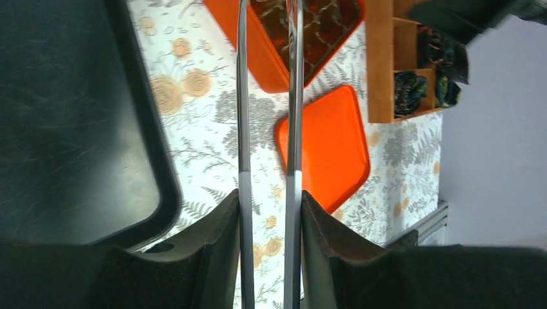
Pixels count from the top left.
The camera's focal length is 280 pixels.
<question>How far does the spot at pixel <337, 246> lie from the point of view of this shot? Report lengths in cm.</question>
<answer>About 7 centimeters.</answer>
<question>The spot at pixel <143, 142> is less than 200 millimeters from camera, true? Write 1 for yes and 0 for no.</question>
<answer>0</answer>
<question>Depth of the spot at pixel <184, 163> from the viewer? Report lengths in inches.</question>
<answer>Roughly 12 inches.</answer>
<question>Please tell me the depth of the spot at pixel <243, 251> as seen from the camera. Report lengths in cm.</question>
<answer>Around 13 centimeters.</answer>
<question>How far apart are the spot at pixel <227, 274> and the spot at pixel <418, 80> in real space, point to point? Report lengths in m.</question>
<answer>Roughly 0.49 meters in a straight line.</answer>
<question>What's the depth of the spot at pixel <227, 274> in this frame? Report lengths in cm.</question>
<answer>Approximately 10 centimeters.</answer>
